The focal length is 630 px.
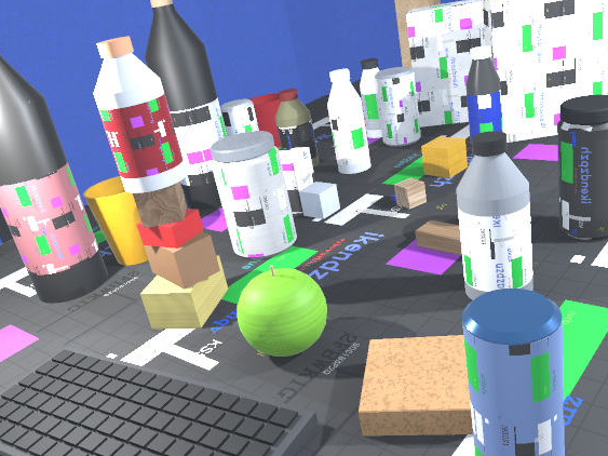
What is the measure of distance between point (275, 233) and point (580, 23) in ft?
1.811

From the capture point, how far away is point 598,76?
944 millimetres

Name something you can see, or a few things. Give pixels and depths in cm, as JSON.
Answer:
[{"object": "jar", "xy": [591, 165], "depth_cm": 62.9}, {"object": "can", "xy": [397, 106], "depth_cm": 104.8}, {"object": "block", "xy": [444, 157], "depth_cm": 89.5}]

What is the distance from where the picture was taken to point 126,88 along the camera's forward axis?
56.9 centimetres

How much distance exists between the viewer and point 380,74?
41.53 inches

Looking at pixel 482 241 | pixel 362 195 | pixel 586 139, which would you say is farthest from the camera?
pixel 362 195

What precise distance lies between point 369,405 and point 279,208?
0.345 meters

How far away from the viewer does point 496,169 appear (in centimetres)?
54.8

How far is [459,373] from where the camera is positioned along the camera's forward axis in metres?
0.474

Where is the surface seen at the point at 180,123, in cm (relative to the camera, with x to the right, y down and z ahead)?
(-17.8, -15.1, 92.3)

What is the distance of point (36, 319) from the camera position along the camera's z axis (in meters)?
0.745

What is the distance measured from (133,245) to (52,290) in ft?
0.369

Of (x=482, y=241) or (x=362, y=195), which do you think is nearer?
(x=482, y=241)

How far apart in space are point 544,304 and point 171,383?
33.3 cm

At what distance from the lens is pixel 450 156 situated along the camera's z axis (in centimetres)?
89.5

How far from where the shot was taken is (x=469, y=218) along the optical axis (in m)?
0.567

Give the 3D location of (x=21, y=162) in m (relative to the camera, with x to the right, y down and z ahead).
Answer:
(-0.312, -0.072, 0.704)
